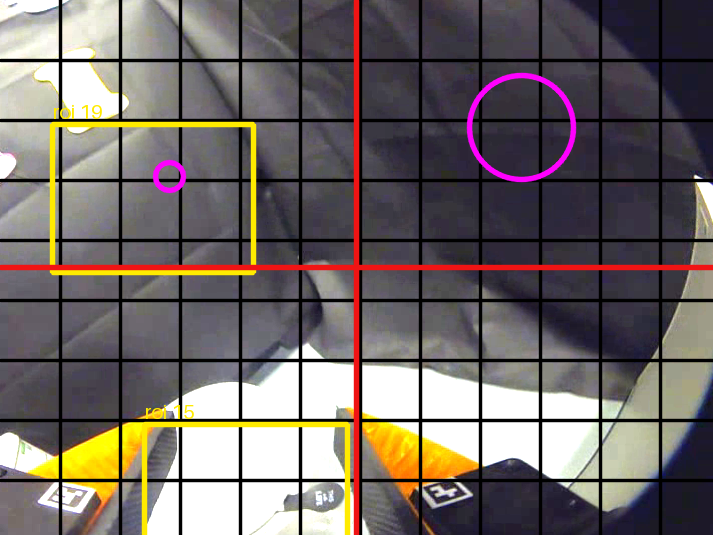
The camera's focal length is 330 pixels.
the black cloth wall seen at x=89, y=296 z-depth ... 553 mm
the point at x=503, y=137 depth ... 471 mm
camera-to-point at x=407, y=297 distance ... 825 mm
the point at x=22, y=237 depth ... 430 mm
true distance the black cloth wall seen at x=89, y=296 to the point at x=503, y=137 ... 906 mm
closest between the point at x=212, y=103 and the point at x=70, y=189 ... the point at x=70, y=189
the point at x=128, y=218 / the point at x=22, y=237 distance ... 266 mm
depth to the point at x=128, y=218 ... 602 mm
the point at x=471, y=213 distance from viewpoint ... 605 mm
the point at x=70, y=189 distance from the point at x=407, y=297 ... 856 mm
